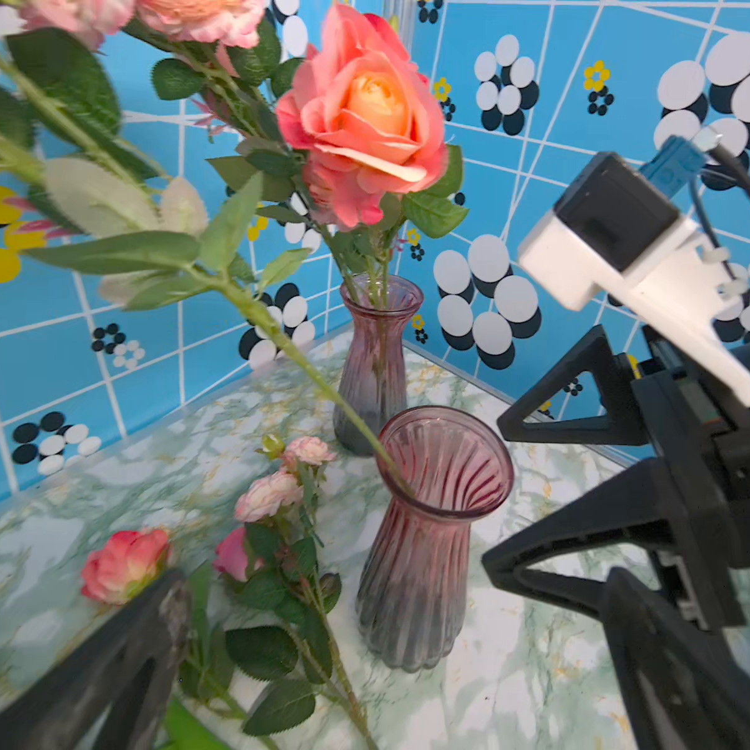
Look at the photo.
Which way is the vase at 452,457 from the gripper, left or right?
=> right
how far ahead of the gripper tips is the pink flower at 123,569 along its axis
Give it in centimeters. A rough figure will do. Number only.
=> 19
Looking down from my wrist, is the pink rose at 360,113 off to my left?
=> yes
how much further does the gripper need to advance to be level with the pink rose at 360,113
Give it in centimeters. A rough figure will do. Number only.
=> 15
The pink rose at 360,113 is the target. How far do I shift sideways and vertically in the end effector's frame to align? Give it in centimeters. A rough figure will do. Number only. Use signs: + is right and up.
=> [-1, 9]
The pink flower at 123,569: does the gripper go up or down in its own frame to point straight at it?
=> down
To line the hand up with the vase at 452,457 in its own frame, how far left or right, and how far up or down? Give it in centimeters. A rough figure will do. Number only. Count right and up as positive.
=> [5, -14]
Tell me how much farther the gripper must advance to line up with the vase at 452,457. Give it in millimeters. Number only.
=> 207
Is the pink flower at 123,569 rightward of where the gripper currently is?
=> no
